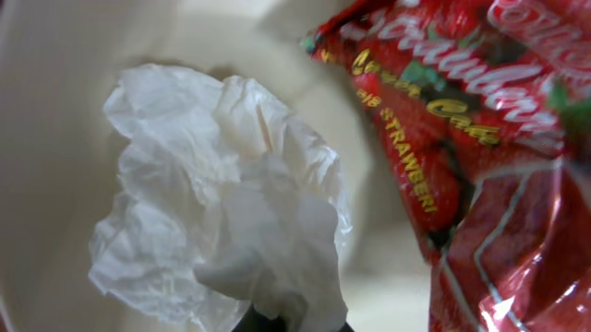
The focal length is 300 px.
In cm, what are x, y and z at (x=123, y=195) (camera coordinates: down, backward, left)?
(1.1, -11.5, 6.7)

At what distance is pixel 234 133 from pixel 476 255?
0.271ft

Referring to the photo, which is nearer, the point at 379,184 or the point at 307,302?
the point at 307,302

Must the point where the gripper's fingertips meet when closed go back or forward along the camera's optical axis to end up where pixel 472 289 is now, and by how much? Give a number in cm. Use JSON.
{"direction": "back", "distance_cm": 2.5}

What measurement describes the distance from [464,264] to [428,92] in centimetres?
4.2

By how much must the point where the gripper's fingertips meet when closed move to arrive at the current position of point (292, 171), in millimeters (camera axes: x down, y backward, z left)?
(-32, -12, 1)

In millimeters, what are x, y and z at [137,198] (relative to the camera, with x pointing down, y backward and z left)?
(12, -115, 61)

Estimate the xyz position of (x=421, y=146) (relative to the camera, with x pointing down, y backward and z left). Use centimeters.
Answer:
(-0.5, -7.7, -3.2)

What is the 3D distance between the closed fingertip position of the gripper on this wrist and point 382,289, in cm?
3.7

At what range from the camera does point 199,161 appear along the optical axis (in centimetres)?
11.3

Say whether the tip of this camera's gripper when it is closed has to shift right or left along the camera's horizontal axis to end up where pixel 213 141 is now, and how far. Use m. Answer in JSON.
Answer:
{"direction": "left", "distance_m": 0.030}

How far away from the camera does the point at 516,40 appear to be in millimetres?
54

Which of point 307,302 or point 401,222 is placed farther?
point 401,222

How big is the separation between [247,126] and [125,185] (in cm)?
5.3

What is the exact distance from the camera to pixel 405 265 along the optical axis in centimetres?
10.5

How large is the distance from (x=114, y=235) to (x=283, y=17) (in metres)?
0.10

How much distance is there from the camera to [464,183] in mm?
72

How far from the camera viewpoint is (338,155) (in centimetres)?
10.5

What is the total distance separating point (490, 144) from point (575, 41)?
0.02 m

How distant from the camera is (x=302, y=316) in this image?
0.200 ft

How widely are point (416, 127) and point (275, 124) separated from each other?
0.05 metres

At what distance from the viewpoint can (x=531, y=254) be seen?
0.06 m

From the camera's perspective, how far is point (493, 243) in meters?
0.07

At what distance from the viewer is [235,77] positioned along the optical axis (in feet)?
0.34

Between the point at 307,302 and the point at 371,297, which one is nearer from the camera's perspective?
the point at 307,302
